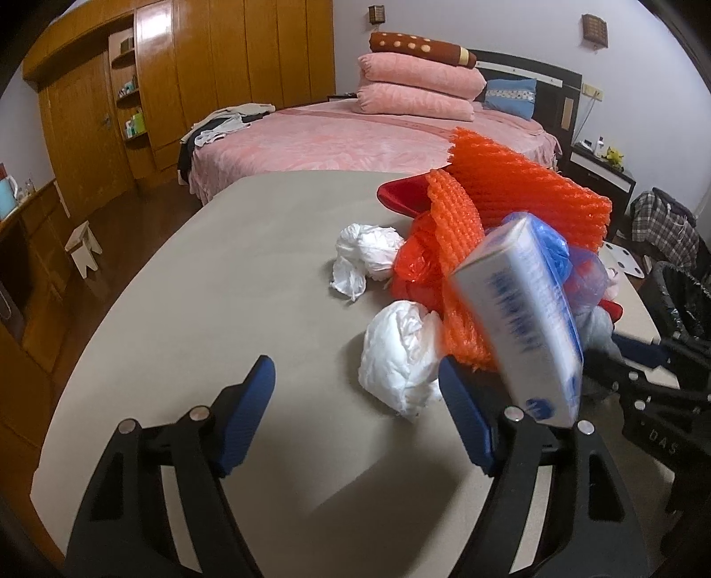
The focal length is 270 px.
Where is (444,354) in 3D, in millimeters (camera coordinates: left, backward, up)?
(-42, -125, -30)

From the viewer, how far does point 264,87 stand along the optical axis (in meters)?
2.26

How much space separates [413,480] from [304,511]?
5.5 centimetres

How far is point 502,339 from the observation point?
110 mm

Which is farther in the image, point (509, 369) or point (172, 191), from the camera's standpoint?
point (172, 191)

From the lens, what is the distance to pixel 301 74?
241.8cm

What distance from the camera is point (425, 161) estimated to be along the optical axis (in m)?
0.60

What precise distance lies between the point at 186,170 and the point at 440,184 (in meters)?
1.70

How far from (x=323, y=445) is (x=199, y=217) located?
0.32m

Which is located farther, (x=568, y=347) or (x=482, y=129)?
(x=482, y=129)

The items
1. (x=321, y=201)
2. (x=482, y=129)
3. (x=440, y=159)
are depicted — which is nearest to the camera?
(x=321, y=201)

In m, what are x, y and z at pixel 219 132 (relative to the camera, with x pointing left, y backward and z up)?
(0.666, -1.027, 0.768)

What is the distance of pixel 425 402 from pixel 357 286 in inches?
3.54

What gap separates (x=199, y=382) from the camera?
0.15 m

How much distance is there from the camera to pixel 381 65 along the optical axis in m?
0.95

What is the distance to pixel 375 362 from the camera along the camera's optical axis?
0.416 feet

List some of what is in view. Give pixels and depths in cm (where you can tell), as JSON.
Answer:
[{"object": "wooden wardrobe", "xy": [200, 66]}, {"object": "small stool", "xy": [81, 249]}, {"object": "pink cover", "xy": [356, 134], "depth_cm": 78.4}, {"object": "grey table", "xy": [200, 288], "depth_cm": 21.1}, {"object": "crumpled white bag", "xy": [395, 355], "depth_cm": 12.3}]

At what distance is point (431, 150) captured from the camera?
2.194 feet
